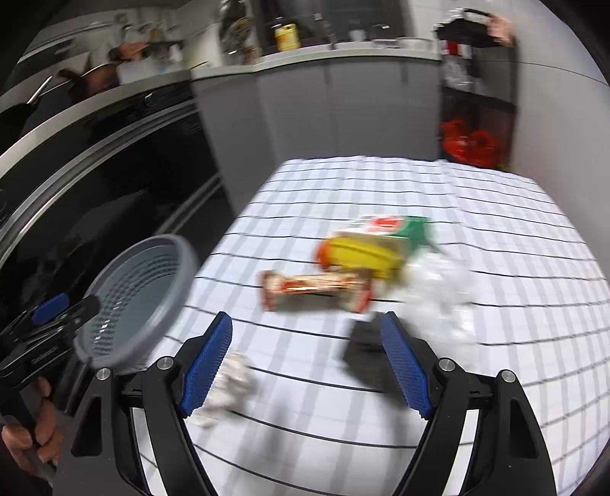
* **the spot at pixel column 221, row 210 or the spot at pixel column 127, row 189 farther away:** the spot at pixel column 221, row 210
* **the spot at pixel column 388, row 153 to the spot at pixel column 284, row 107 dist:** 57.3 cm
* **farthest of the spot at pixel column 313, row 271 and the spot at pixel column 388, row 153:** the spot at pixel column 388, row 153
* **3D dist the spot at pixel column 221, row 210 to the spot at pixel column 127, row 189:** 41.1 cm
